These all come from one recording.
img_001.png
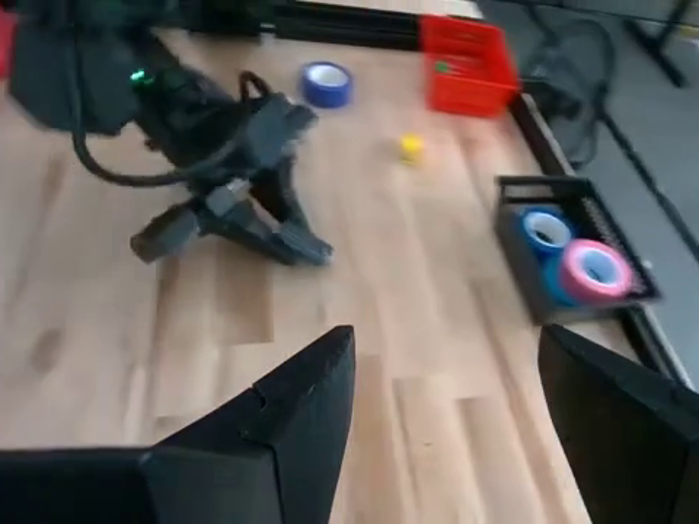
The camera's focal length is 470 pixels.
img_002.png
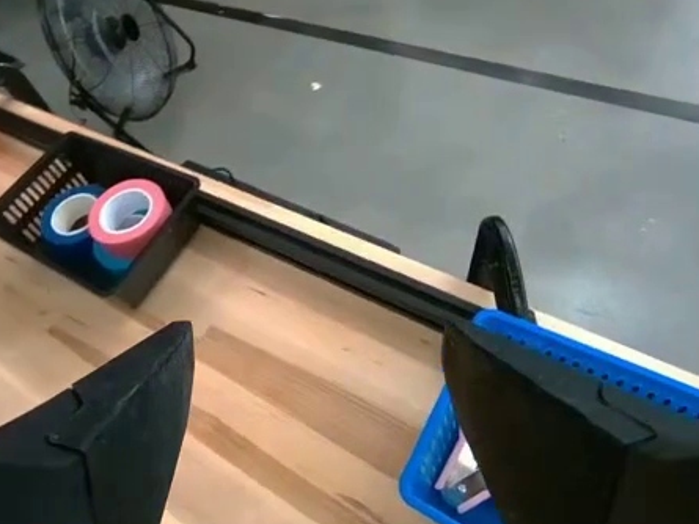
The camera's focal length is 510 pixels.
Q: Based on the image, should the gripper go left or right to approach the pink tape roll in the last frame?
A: Left.
